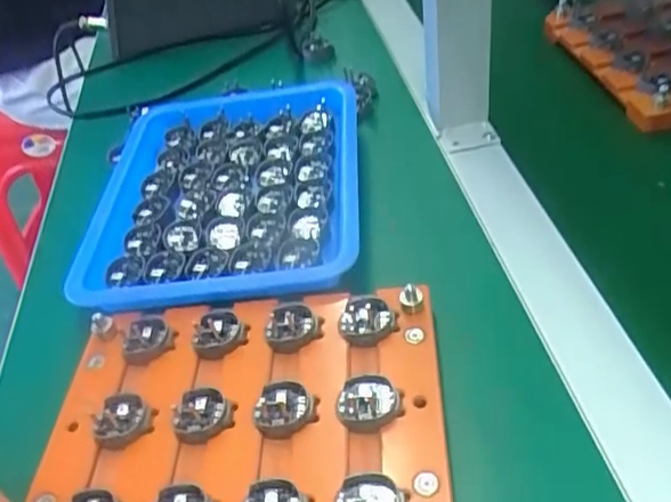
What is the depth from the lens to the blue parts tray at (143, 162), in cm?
45.7
